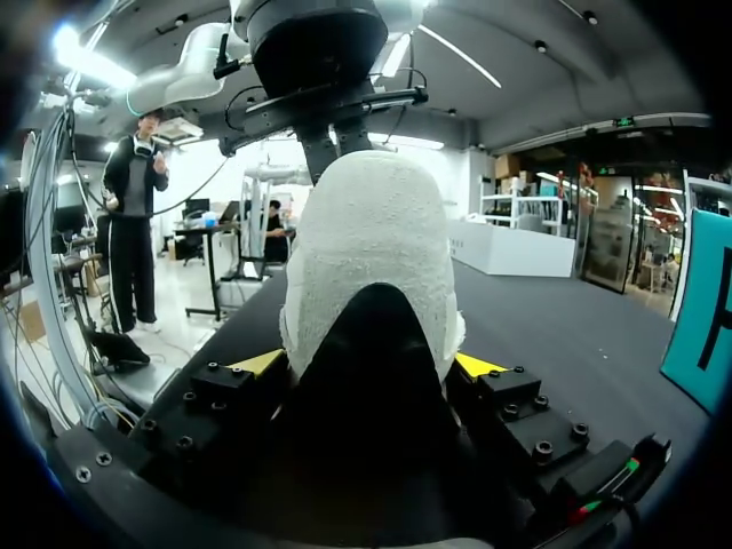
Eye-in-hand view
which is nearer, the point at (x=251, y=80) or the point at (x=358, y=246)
point at (x=358, y=246)
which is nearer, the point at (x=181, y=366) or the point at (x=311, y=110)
point at (x=311, y=110)
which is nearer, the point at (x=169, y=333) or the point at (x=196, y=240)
point at (x=169, y=333)
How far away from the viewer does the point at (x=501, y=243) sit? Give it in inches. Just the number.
17.1
